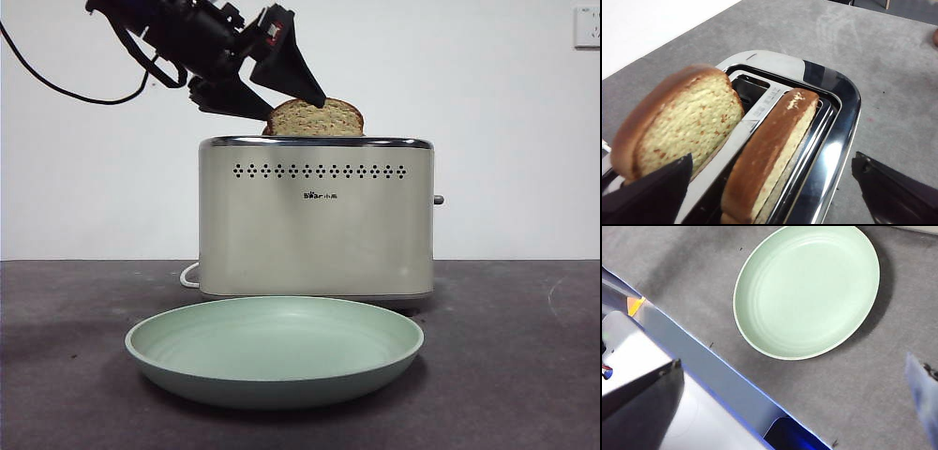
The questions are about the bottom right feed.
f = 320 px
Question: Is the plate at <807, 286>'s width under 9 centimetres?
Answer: No.

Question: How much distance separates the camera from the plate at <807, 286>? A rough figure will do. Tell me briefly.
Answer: Somewhere near 43 centimetres.

